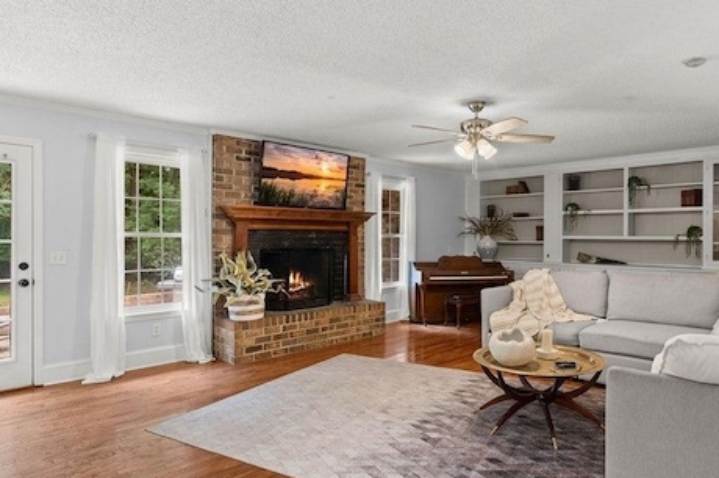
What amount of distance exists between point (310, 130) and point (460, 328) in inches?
128

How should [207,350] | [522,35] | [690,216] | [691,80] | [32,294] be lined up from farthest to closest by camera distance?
[690,216]
[207,350]
[32,294]
[691,80]
[522,35]

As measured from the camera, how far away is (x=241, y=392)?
406 centimetres

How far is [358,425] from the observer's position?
3.25 m

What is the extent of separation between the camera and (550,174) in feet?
24.2

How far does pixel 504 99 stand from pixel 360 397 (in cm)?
254

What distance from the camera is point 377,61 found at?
10.5 ft

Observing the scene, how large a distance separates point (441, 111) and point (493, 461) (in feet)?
9.33

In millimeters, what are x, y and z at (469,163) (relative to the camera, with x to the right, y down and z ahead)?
(1658, -1131, 7527)

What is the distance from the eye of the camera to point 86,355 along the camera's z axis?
15.2ft

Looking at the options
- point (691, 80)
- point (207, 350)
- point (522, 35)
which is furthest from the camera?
point (207, 350)

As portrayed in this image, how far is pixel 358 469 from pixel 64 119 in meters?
3.78

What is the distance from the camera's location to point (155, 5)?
251 centimetres

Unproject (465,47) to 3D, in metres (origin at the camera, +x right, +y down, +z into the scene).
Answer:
(0.61, -1.10, 2.91)

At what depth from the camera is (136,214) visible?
4.99m

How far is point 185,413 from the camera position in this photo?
143 inches

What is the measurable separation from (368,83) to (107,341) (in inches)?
125

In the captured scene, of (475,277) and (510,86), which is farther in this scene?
(475,277)

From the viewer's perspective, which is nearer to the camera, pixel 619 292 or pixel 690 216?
pixel 619 292

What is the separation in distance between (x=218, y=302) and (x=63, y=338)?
4.53ft

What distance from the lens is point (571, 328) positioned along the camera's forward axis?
4289 mm

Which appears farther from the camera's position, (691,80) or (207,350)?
(207,350)

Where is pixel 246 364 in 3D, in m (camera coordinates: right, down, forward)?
(-1.06, 1.20, 4.96)
